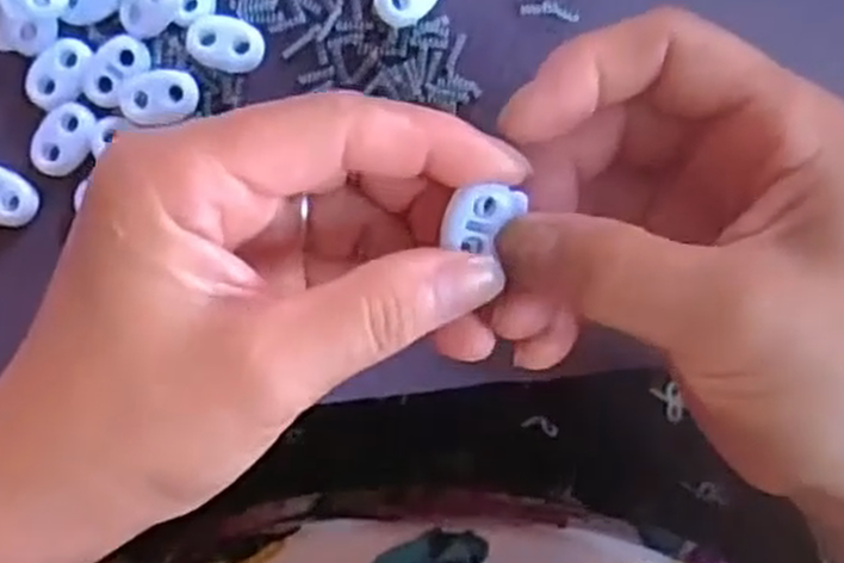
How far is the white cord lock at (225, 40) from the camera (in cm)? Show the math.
Opposite edges: (185, 43), (265, 43)
True span ≈ 2.4 cm
Span in the image = 265 − 185 = 80 px
Focal length ≈ 950 px
Distance from the camera = focal length × true span ÷ span in the image = 950 × 2.4 ÷ 80 = 28.5 cm
